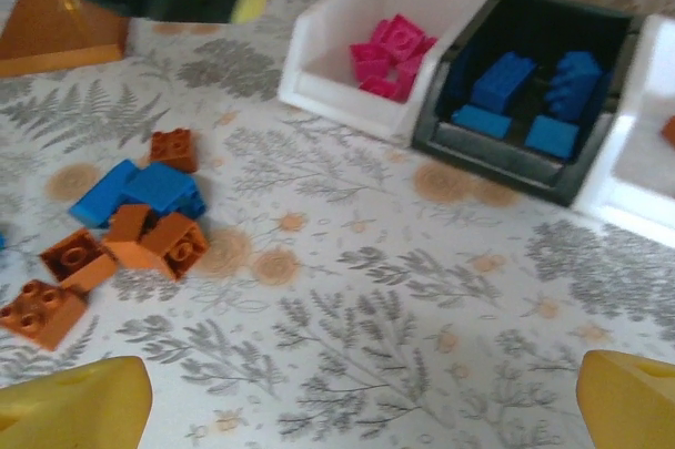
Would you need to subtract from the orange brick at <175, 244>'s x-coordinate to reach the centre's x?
no
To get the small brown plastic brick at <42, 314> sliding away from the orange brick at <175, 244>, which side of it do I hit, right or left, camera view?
right
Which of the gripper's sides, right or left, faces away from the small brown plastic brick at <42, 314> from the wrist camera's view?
right
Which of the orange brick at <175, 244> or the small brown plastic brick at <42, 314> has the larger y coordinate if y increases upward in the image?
the orange brick
